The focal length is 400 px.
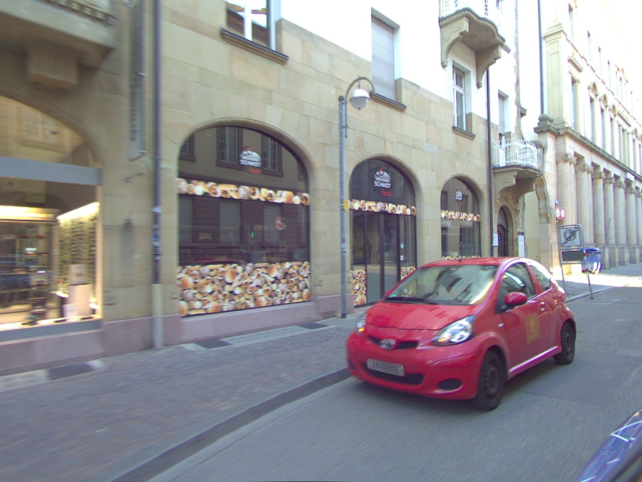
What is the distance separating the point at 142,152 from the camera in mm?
5456

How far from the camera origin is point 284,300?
26.0 feet

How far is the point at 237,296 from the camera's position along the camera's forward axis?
720cm

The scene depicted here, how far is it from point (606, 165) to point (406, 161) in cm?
2263

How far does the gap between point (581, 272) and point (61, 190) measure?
22813 millimetres

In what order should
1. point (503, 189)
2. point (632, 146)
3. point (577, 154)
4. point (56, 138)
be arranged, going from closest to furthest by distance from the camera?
point (56, 138)
point (503, 189)
point (577, 154)
point (632, 146)

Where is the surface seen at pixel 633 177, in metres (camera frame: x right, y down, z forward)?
(24.62, -4.82, 32.50)

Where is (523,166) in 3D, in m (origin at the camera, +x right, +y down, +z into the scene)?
(7.05, -2.51, 14.22)

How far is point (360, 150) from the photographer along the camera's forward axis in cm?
939

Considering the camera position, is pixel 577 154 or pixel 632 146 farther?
pixel 632 146

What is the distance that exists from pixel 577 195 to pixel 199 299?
21552 millimetres

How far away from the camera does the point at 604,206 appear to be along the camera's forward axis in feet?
85.2

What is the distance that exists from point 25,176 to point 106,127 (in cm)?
120

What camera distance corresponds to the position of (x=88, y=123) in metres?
5.34

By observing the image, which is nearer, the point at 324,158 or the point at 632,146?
the point at 324,158

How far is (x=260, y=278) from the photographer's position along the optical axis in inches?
297

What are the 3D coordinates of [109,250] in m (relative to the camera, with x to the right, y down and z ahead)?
(-2.99, 0.13, 5.50)

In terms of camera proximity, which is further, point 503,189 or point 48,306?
point 503,189

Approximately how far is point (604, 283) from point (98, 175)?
18.4 m

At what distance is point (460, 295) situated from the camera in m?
5.58

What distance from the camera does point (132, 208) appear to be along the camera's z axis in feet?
18.8

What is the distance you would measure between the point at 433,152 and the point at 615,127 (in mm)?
26351

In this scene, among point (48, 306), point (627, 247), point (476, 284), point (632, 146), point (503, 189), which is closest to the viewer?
point (48, 306)
